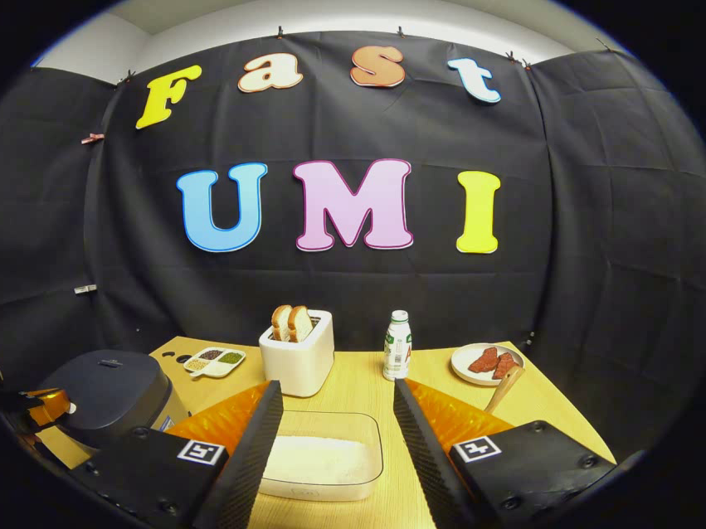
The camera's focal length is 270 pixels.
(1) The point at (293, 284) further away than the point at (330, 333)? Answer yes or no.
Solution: Yes.
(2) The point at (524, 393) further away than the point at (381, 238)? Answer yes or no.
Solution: No.
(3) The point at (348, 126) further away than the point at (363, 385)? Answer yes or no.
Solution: Yes.
